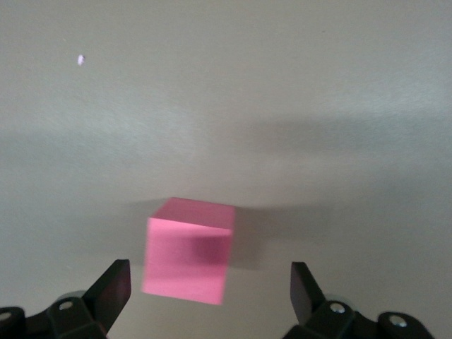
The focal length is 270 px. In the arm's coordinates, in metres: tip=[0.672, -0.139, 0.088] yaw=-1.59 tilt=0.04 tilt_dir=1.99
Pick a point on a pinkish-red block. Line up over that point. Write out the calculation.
Pinkish-red block: pixel (188, 259)
Where the gripper would land: (215, 254)
Error right in the picture ≈ -0.020 m
Error up in the picture ≈ -0.004 m
Picture right, in the arm's axes = (cos(yaw), sin(yaw)) = (cos(-1.59), sin(-1.59)) = (-0.019, -1.000)
Picture up, in the arm's axes = (-sin(yaw), cos(yaw)) = (1.000, -0.019)
Move = error right × picture right + error up × picture up = -0.020 × (-0.019, -1.000) + (-0.004) × (1.000, -0.019) = (-0.004, 0.020) m
Target = tip + move = (0.672, -0.139) + (-0.004, 0.020) = (0.668, -0.119) m
Length of the move = √((-0.004)² + 0.020²) = 0.02040 m
Lined up before the move (within 0.02 m)? 0.02040 ≥ 0.02, so no
